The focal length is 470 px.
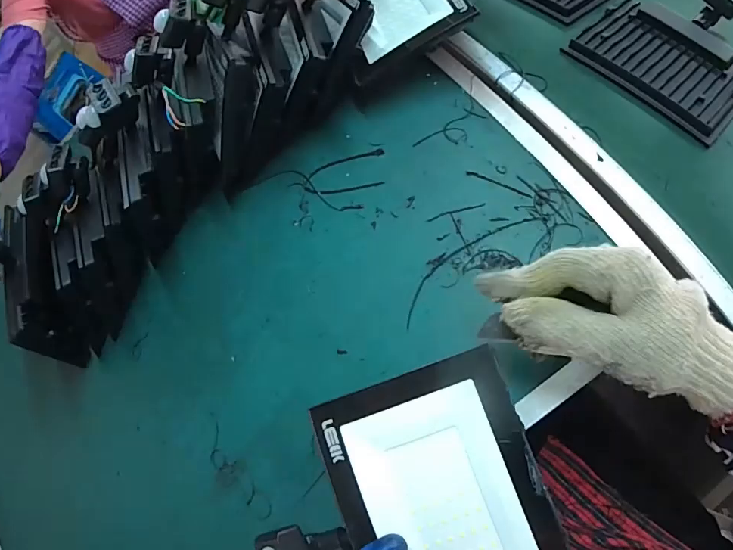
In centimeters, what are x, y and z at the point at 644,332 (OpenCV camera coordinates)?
(14.4, 2.9, 21.1)

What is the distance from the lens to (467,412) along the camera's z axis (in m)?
0.290

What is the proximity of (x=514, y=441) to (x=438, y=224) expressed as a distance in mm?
193

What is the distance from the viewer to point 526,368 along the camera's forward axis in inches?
12.29

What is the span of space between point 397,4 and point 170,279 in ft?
1.211

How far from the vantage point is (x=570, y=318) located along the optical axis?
0.764 feet

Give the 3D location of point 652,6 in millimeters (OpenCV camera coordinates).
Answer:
(294, -321, 389)

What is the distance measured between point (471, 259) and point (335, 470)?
0.192 m

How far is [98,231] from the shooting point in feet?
1.337

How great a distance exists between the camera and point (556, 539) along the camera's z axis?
0.760 feet

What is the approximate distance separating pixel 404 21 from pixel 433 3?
3.5cm

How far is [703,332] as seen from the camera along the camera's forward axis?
20.5 centimetres

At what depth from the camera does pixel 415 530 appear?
10.59 inches

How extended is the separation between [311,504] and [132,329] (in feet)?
0.918

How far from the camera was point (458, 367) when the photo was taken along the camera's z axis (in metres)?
0.291

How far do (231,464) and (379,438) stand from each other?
0.533 ft

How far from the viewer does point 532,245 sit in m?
0.351

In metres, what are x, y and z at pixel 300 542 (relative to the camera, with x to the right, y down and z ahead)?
(-0.053, 0.173, 0.272)
